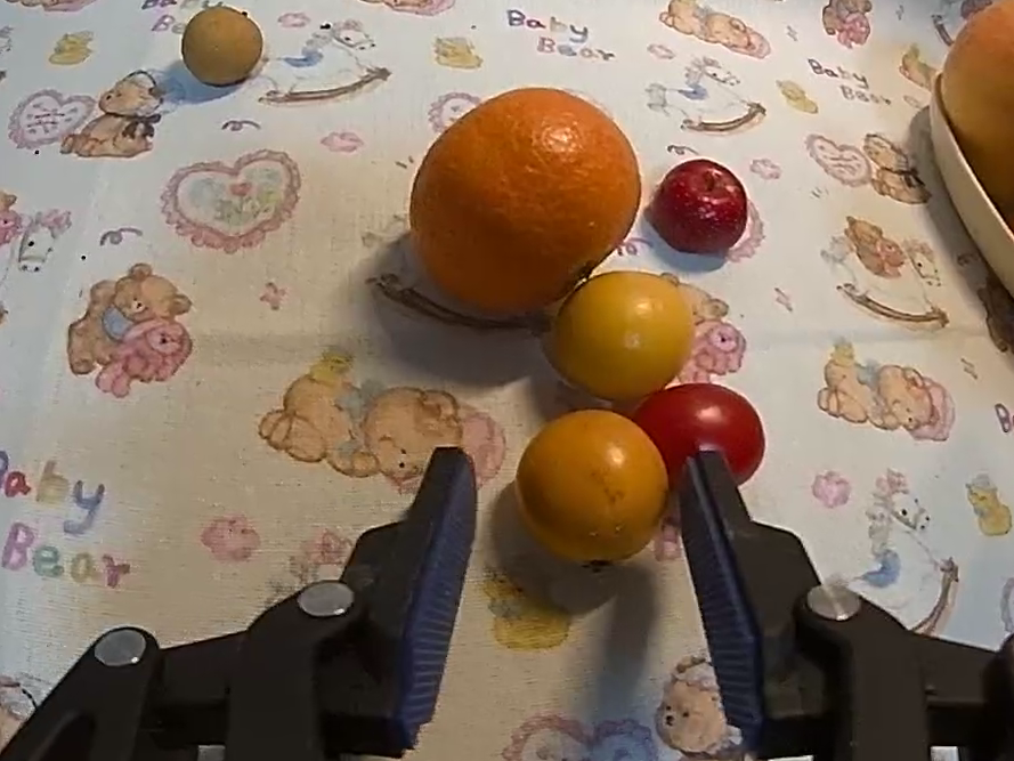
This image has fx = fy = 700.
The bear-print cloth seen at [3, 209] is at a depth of 13.7 centimeters.
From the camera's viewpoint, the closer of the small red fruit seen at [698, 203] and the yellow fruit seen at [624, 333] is the yellow fruit.
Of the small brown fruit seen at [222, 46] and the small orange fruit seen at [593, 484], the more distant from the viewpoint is the small brown fruit.
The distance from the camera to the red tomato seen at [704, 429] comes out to 13.5 centimeters.
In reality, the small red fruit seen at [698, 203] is 2.7 centimeters wide.
